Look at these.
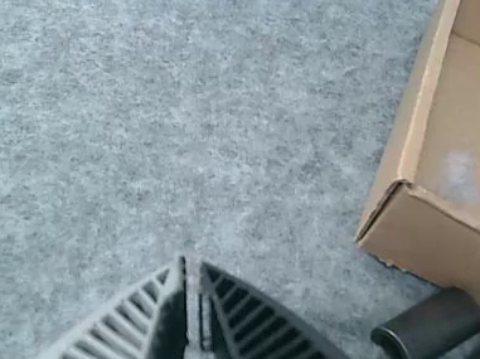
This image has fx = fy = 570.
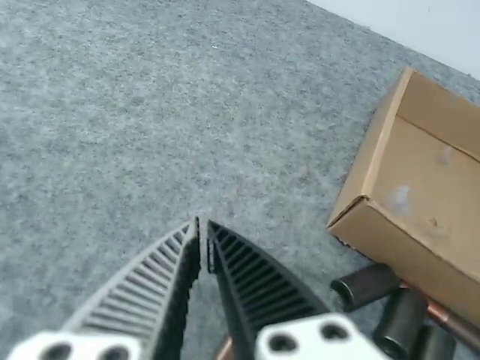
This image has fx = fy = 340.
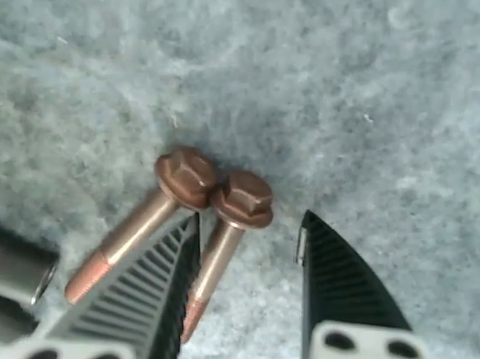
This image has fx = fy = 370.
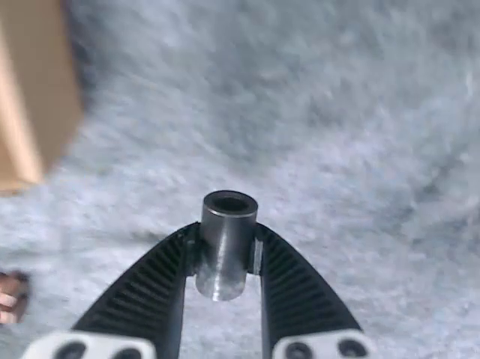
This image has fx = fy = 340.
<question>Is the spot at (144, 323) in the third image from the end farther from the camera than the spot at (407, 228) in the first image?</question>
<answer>nope</answer>
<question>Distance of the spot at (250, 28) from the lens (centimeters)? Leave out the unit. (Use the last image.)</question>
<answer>11.7</answer>
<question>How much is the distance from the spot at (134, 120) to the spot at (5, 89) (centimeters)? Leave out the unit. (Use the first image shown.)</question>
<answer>5.6</answer>
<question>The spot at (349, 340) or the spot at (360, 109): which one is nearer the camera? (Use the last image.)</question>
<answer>spot at (349, 340)</answer>
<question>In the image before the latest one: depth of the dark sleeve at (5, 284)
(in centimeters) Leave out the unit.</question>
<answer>12.5</answer>
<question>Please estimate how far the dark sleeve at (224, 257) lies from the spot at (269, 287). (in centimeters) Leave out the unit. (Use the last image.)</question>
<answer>2.0</answer>
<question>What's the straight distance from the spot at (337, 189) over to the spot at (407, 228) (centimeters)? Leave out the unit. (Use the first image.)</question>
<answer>6.0</answer>
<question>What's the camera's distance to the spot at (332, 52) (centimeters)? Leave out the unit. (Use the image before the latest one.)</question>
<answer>10.3</answer>
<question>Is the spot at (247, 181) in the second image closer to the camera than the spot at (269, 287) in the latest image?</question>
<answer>nope</answer>
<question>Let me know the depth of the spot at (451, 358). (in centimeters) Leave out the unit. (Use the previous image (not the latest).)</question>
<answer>15.3</answer>
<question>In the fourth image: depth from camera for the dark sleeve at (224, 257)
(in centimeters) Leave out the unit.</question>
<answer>11.2</answer>
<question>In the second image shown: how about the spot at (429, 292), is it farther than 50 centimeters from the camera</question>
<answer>nope</answer>
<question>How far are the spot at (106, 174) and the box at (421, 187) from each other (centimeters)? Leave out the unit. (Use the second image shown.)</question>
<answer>23.7</answer>
